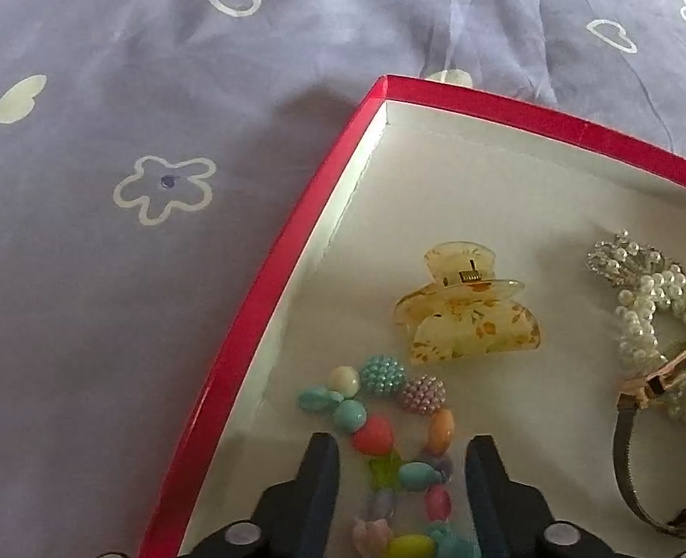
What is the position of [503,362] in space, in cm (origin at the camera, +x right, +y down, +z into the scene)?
(5.2, 2.6, 14.0)

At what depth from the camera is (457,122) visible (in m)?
0.203

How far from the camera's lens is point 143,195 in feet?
0.557

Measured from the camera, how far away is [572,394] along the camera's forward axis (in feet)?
0.435

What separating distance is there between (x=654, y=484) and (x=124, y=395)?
17.2cm

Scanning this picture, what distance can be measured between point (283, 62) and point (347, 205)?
99 mm

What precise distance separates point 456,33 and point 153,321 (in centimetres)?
22.2

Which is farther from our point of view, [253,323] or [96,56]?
[96,56]

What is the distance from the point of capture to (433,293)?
0.134m

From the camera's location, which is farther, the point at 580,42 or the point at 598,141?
the point at 580,42

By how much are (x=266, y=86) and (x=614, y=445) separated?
0.688 ft

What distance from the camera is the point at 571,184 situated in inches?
7.34

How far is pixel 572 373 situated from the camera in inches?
5.40

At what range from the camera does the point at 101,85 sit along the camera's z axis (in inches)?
8.23

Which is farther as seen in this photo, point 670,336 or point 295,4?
point 295,4

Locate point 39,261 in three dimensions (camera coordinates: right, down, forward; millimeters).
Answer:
(-120, -11, 152)

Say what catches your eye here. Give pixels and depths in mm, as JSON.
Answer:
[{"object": "box", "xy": [304, 258], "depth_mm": 154}, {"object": "lilac bedsheet", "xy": [125, 66], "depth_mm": 217}]

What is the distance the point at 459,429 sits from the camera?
0.418 ft
